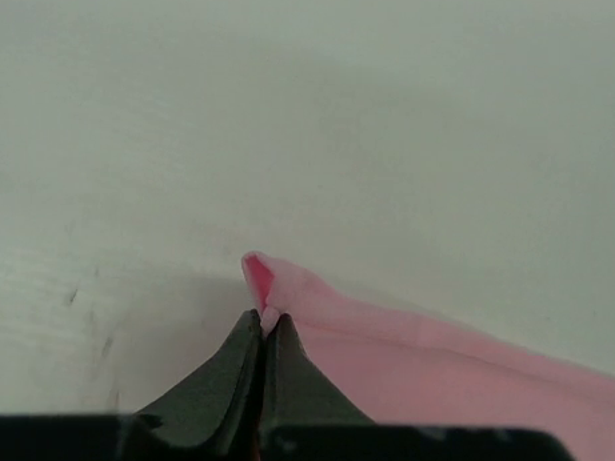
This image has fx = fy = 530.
What's the spatial distance between point (176, 335) and point (402, 329)?
(A) 3.5 centimetres (B) 9.3 centimetres (C) 5.7 centimetres (D) 15.1 centimetres
Answer: B
Is point (402, 329) less than 10 centimetres from the camera?
(A) No (B) Yes
Answer: A
How far is point (303, 201) away from point (7, 383)?
(A) 13.1 centimetres (B) 27.2 centimetres
Answer: A
